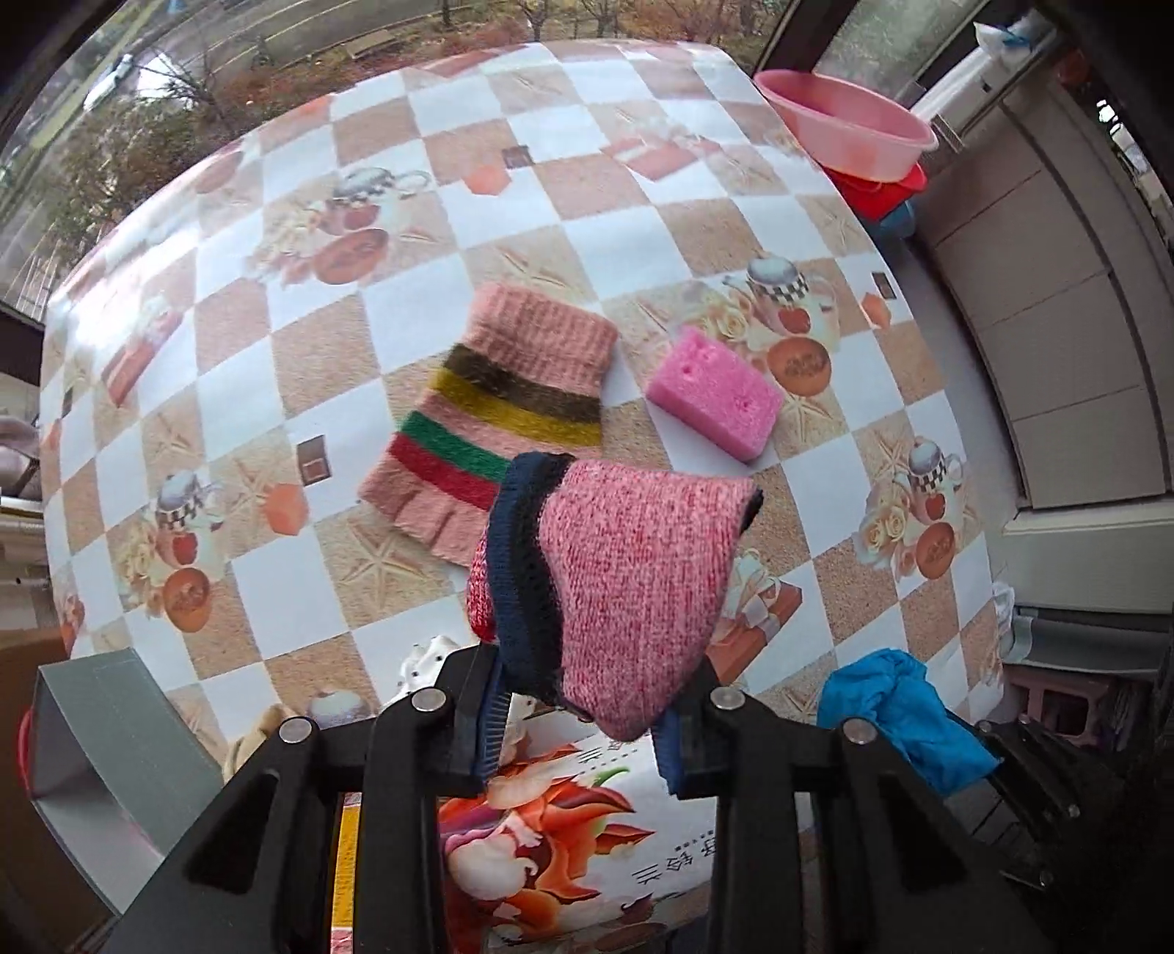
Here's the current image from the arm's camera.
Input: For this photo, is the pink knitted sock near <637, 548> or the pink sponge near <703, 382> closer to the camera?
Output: the pink knitted sock
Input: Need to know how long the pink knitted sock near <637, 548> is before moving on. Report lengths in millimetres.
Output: 47 mm
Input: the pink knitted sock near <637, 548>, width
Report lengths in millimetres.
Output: 31 mm
